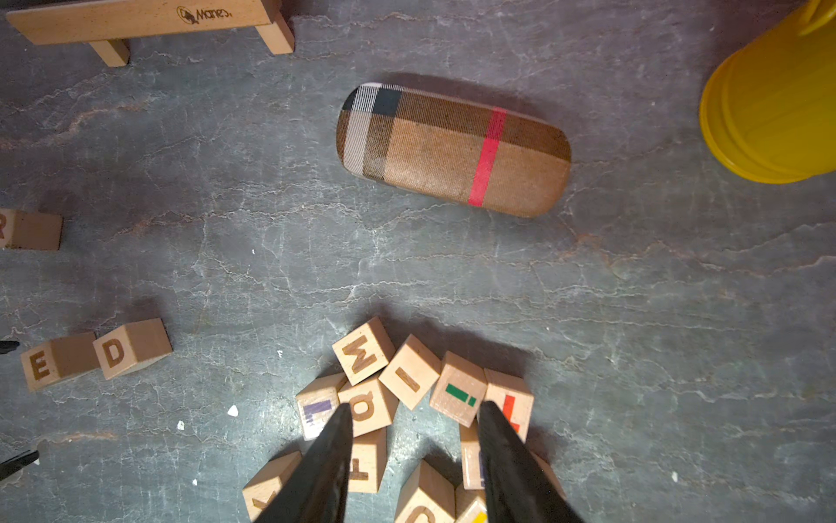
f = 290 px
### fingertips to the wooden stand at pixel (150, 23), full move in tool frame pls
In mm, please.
left: 187 mm, then up: 133 mm, then forward: 187 mm

